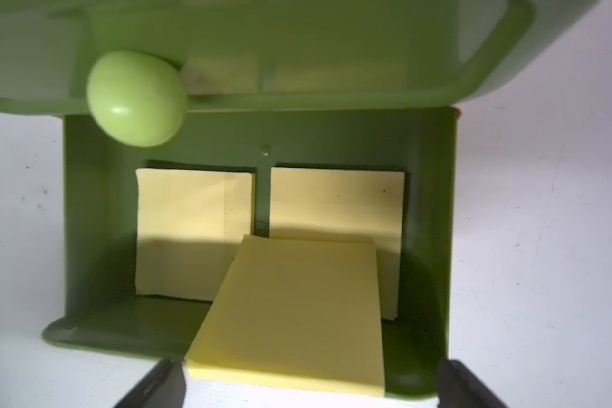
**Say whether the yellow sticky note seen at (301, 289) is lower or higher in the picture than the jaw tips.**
Higher.

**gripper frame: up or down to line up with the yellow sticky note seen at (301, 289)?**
Down.

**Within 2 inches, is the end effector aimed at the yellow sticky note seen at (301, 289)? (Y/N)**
Y.

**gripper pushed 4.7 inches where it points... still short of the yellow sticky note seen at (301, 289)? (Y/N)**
N.

